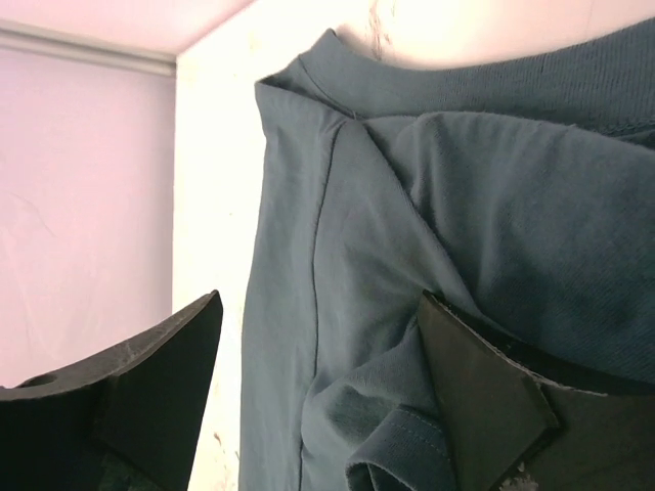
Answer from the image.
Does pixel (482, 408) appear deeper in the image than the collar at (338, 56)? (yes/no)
no
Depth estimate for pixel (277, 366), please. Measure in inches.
I'd say 10 inches.
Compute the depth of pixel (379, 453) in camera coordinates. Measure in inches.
5 inches.
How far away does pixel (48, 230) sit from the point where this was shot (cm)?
Pixel (48, 230) sits about 59 centimeters away.
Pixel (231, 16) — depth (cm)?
Depth: 35 centimeters.
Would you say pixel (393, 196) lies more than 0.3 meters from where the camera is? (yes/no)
no
